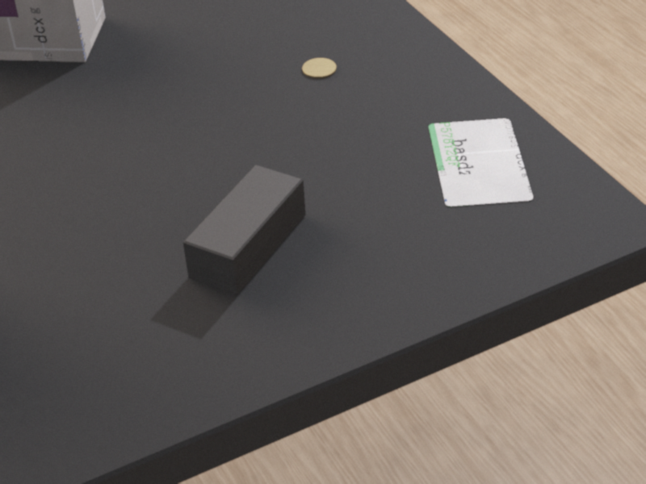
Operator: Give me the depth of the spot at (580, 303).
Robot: Depth: 730 mm.
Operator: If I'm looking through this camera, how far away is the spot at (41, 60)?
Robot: Somewhere near 910 mm.
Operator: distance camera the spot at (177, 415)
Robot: Estimated at 649 mm.
